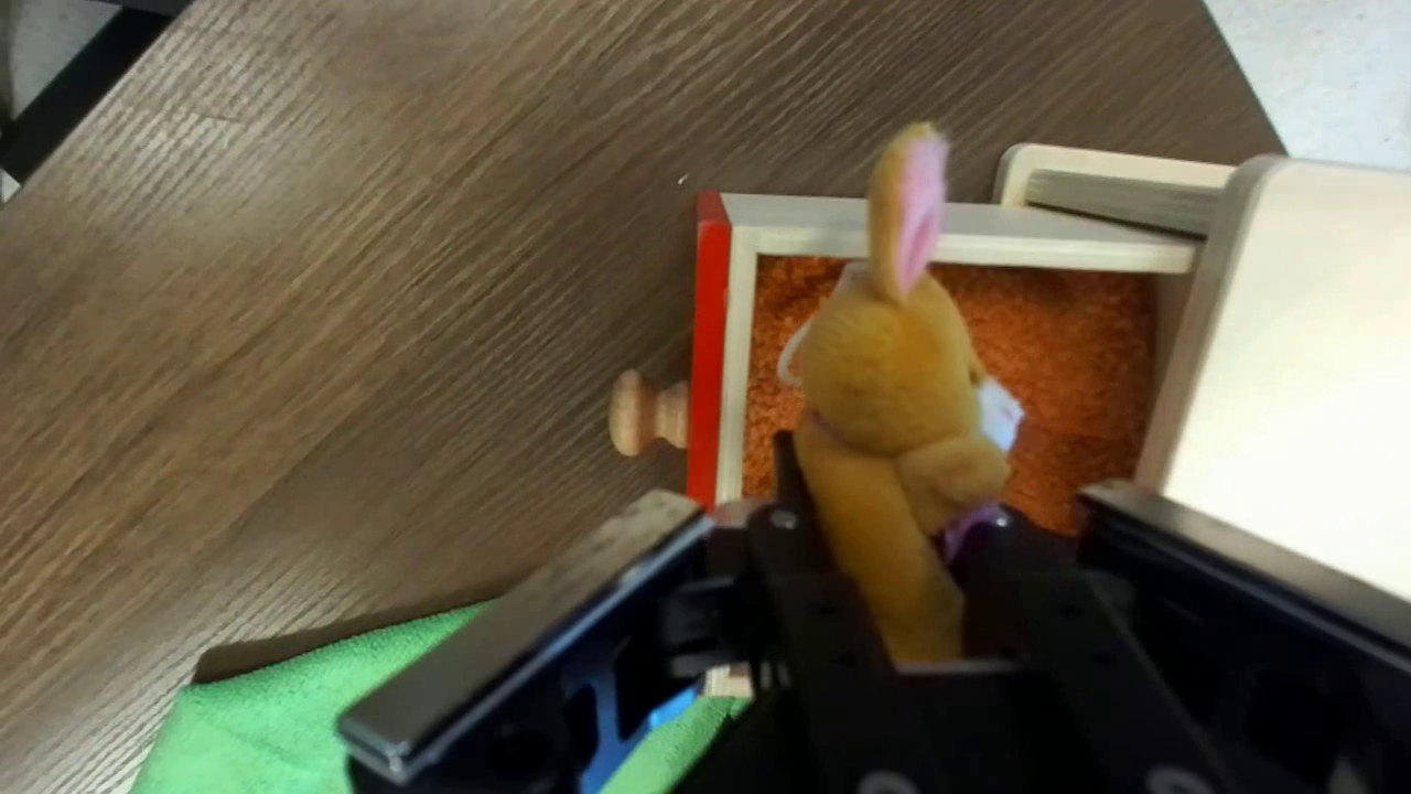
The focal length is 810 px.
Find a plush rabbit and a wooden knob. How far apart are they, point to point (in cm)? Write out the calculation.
Plush rabbit: at (904, 467), depth ≈ 13.1 cm
Wooden knob: at (648, 411), depth ≈ 25.5 cm
Difference across the image ≈ 5.1 cm
Depth difference = 25.5 − 13.1 = 12.4 cm
Distance = √(difference across the image² + depth difference²) = √(5.1² + 12.4²) = 13.4 cm
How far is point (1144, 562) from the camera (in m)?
0.114
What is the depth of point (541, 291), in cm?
24.9
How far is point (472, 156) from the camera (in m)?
0.235
